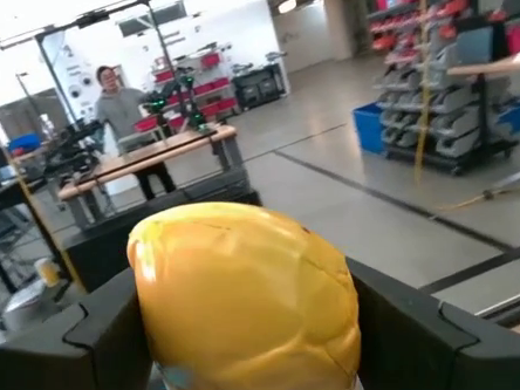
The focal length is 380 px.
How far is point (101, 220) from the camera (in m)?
2.516
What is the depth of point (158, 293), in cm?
7.3
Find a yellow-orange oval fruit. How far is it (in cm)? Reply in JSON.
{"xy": [247, 289], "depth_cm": 6.9}
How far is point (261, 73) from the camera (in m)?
5.511
